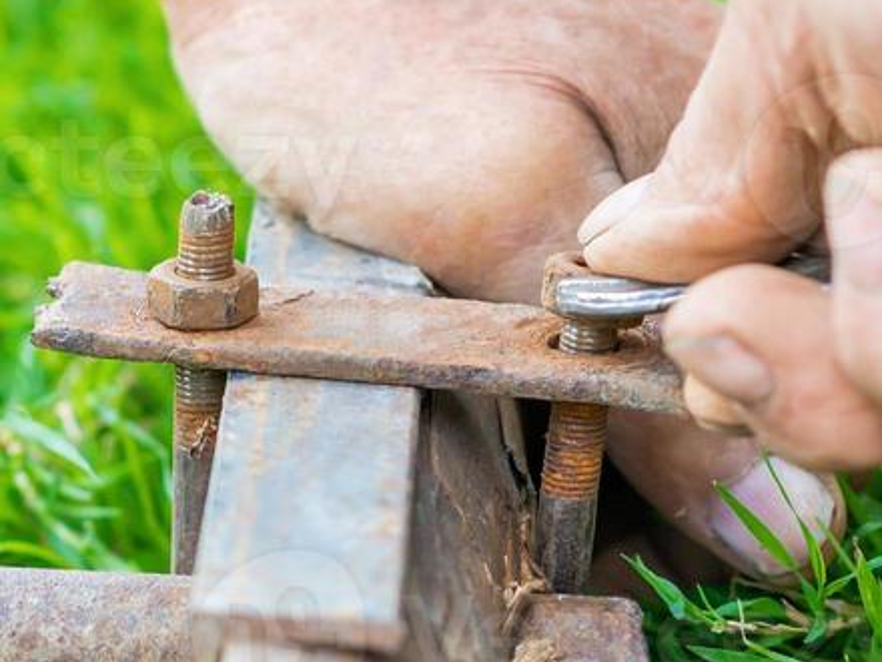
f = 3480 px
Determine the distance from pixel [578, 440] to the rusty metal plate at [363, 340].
~29 mm
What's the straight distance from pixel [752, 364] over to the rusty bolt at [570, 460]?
Estimated: 44 mm.
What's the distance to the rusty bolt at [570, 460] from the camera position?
About 428 mm from the camera.
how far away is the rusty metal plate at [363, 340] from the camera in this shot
I'd estimate 421 mm.
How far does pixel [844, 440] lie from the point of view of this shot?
Estimated at 394 mm.
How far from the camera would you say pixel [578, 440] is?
Maybe 427 mm.
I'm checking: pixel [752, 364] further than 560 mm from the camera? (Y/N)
N.
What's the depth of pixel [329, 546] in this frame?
It's roughly 379 mm from the lens.
